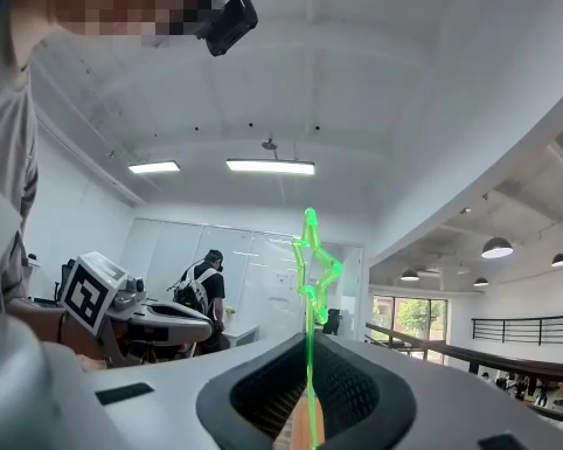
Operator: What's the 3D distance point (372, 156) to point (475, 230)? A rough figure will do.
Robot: ~373 centimetres
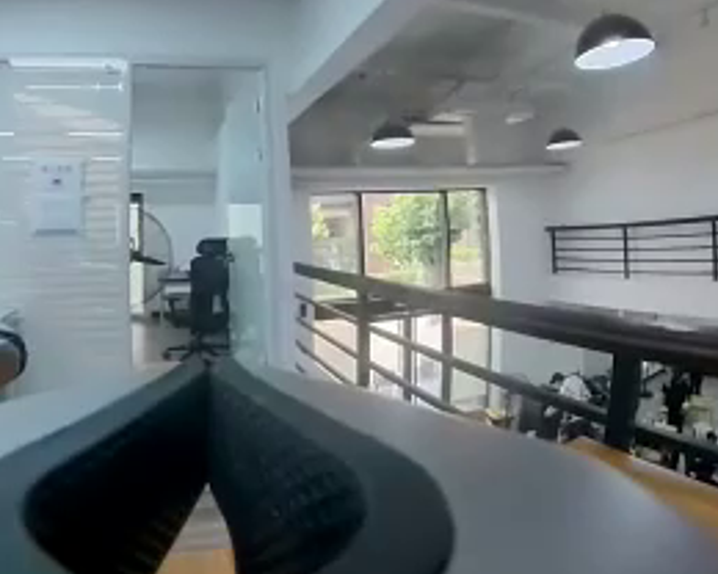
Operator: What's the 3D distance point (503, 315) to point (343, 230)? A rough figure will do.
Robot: ~498 centimetres
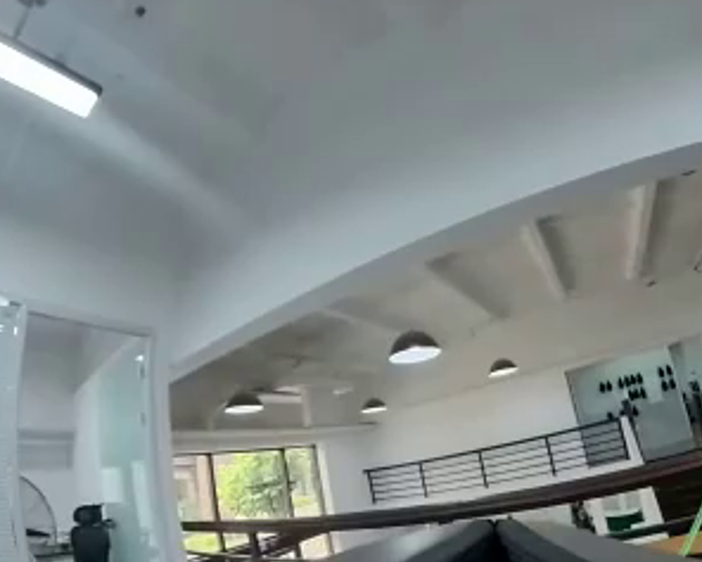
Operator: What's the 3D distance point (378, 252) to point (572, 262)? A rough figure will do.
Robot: ~467 centimetres
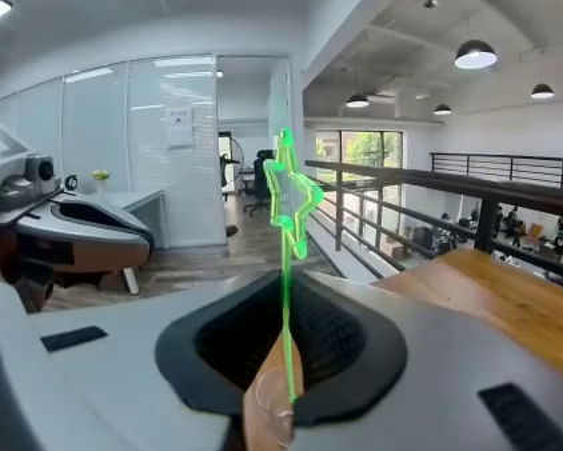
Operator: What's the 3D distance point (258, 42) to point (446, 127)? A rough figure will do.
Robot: ~656 centimetres
